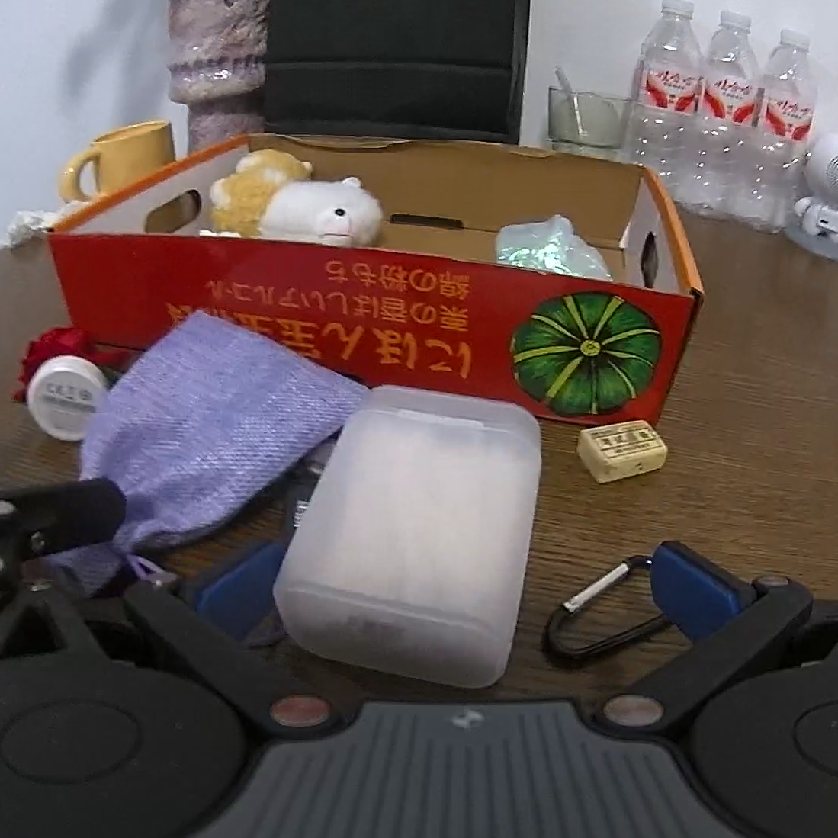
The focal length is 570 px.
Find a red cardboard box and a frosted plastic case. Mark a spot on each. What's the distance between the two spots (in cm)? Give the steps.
Red cardboard box: at (423, 309), depth ≈ 22.4 cm
Frosted plastic case: at (406, 557), depth ≈ 13.8 cm
Difference across the image ≈ 7.7 cm
Depth difference = 22.4 - 13.8 = 8.6 cm
Distance = √(difference across the image² + depth difference²) = √(7.7² + 8.6²) = 11.5 cm
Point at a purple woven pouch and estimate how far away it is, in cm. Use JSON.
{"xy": [216, 409], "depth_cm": 19.7}
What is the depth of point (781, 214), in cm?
52.6
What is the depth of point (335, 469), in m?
0.161
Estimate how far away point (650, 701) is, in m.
0.058
